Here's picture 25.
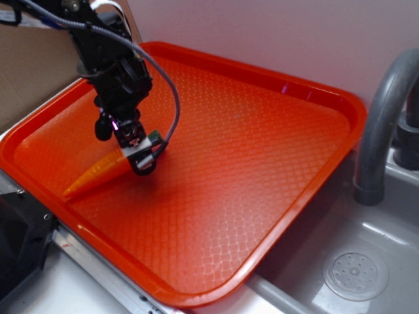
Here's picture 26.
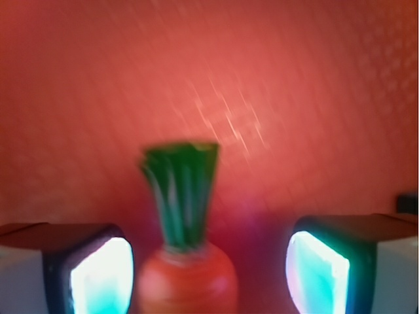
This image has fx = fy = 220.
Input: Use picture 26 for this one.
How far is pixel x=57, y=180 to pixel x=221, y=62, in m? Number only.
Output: 0.089
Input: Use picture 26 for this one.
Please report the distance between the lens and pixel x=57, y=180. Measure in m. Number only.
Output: 0.092
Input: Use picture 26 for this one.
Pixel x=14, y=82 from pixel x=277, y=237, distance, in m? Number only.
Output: 0.138
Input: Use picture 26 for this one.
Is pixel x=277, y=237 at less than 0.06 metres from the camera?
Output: Nope.
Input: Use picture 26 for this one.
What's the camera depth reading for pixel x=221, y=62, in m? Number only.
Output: 0.094
